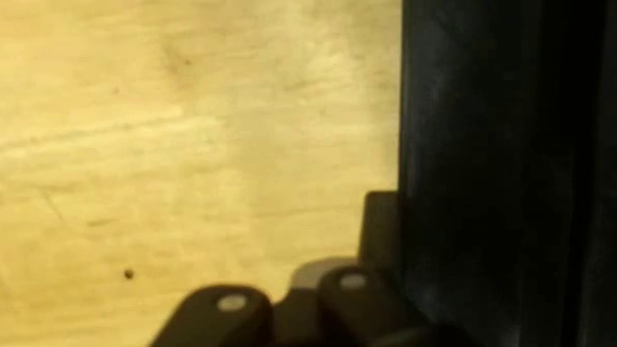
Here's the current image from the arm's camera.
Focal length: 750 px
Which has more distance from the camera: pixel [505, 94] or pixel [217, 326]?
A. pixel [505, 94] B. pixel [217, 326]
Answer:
A
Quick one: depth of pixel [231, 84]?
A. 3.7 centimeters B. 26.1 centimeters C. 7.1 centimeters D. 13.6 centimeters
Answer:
B
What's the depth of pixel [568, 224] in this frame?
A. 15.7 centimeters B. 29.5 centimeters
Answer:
A
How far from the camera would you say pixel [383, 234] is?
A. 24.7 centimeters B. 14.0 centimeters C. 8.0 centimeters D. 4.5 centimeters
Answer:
B
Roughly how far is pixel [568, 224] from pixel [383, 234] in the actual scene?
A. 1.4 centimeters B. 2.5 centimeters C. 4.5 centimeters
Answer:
C
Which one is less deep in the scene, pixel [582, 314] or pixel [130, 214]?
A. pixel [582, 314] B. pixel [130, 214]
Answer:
A
